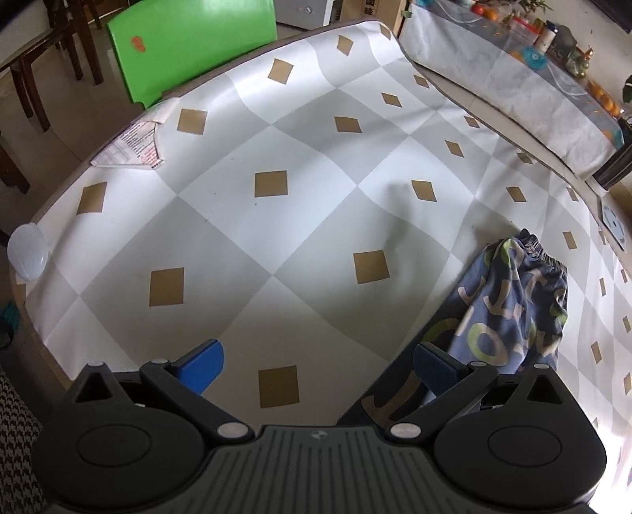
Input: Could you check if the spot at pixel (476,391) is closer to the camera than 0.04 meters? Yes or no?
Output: No
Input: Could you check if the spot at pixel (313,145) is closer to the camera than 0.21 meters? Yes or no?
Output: No
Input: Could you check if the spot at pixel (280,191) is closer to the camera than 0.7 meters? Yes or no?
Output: Yes
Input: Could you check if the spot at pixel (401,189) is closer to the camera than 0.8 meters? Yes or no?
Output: Yes
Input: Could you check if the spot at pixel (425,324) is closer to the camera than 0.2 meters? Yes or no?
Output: No
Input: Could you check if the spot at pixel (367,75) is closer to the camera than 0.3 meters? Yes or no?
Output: No
